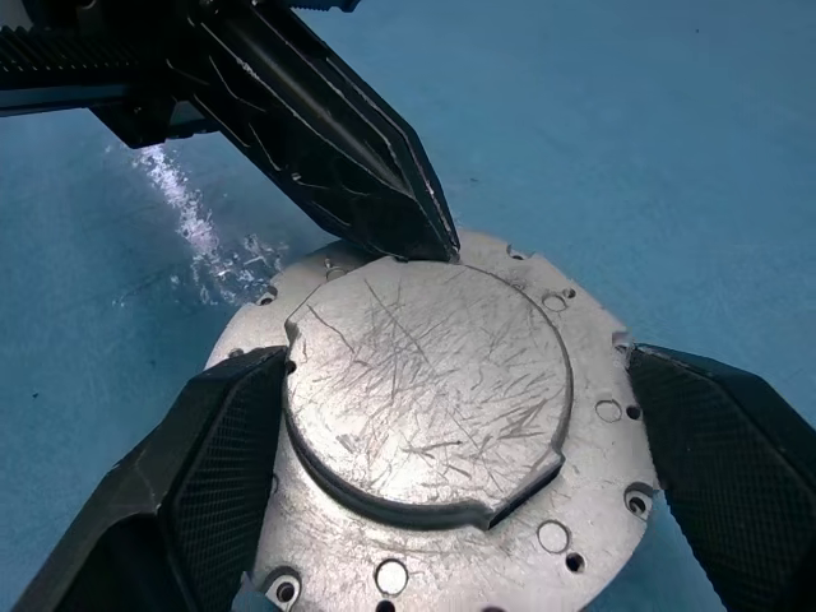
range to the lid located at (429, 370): 9.7 cm
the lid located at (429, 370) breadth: 5.4 cm
